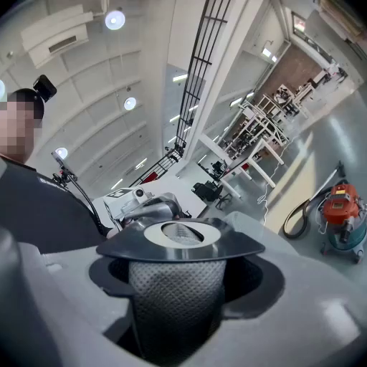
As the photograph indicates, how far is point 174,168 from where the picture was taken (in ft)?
21.214

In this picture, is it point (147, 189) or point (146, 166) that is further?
point (146, 166)

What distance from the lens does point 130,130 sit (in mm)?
5701

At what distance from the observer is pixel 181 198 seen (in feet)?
14.617

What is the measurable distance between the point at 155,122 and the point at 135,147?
2.289 m

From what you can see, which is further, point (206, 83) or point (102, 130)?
point (102, 130)

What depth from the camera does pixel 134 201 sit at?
229 mm

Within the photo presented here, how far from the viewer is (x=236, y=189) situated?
3.405 metres

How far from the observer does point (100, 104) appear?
3.490 metres

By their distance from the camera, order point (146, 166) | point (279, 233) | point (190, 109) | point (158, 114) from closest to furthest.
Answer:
point (279, 233)
point (190, 109)
point (158, 114)
point (146, 166)

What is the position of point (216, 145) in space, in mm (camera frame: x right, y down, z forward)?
(1382, -1598, 4298)

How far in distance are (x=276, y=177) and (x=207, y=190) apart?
2.135 meters

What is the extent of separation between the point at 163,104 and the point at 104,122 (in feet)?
9.642

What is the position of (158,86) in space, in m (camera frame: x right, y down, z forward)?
(-1.082, -4.083, 3.652)

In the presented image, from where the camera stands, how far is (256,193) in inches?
82.90

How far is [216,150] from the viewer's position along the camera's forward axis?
437.4cm

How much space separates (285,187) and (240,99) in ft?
15.655

